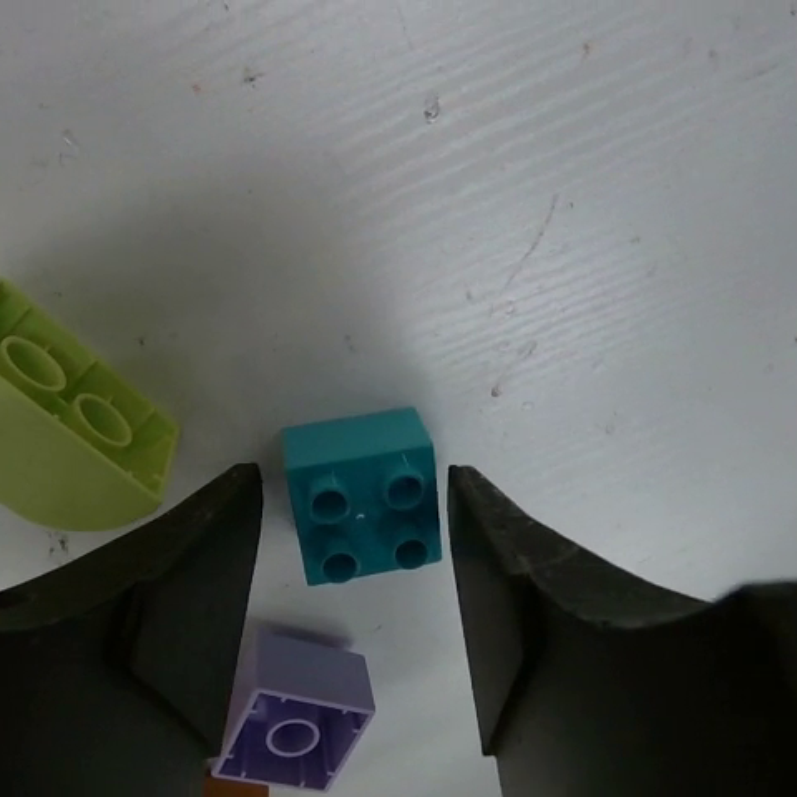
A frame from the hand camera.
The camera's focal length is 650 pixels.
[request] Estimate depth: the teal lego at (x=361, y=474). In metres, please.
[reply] 0.134
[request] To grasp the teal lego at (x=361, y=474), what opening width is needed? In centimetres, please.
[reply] 3.1
